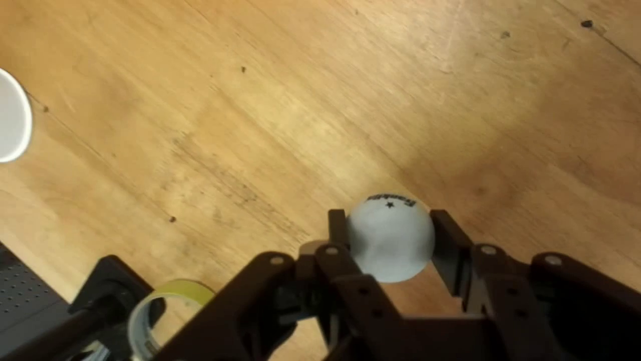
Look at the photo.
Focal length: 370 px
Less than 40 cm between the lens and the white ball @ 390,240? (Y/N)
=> Y
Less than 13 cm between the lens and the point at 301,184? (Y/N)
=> N
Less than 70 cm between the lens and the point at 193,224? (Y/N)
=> Y
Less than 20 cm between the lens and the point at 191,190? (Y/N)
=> N
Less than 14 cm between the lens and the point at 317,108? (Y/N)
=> N
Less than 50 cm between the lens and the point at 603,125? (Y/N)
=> Y
